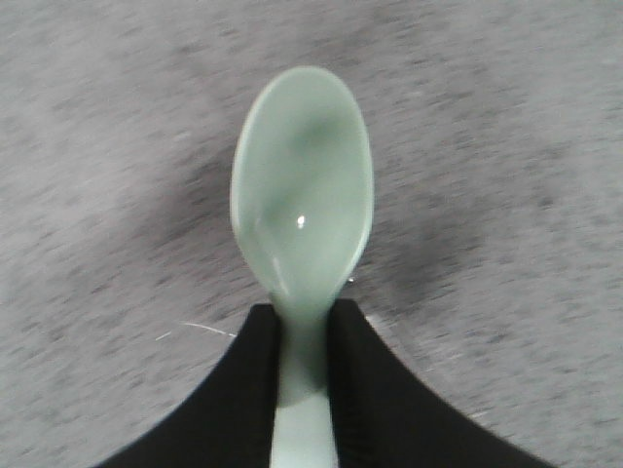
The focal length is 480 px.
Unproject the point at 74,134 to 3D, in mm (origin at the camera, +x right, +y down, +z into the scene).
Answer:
(-100, -35, 216)

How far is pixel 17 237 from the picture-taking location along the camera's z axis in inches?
8.38

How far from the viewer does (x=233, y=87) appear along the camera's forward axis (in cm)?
21.8

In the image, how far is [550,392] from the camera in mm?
217

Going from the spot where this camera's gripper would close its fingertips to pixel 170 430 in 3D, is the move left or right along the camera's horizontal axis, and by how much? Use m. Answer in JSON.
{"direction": "left", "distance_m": 0.018}

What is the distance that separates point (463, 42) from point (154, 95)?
5.50 inches

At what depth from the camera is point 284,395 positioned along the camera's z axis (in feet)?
0.38

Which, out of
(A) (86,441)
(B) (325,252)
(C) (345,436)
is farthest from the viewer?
(A) (86,441)

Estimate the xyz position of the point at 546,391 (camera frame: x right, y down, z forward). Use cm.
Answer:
(11.0, 7.9, 21.7)

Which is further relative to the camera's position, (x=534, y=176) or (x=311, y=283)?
(x=534, y=176)

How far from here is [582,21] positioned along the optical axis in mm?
219

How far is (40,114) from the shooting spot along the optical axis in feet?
0.71

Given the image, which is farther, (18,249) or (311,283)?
(18,249)

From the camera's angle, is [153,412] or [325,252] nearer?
[325,252]

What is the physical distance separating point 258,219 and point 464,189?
136mm

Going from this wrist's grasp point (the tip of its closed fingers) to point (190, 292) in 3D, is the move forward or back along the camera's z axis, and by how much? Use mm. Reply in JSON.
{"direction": "forward", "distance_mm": 93}

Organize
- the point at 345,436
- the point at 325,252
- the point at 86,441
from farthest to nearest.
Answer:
the point at 86,441 → the point at 325,252 → the point at 345,436

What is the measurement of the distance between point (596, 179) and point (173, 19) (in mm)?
204

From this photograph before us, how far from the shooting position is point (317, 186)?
112 mm

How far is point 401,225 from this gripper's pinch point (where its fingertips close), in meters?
0.11

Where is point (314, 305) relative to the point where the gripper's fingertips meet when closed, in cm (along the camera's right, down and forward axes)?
(0.3, -0.9, -0.8)

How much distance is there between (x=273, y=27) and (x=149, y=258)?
11.7cm

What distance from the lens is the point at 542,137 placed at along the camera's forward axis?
0.22 metres

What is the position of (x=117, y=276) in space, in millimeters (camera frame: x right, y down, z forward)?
(-80, 27, 213)

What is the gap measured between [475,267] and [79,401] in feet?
0.60

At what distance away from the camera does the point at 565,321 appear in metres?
0.22

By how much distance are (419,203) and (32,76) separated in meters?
0.18
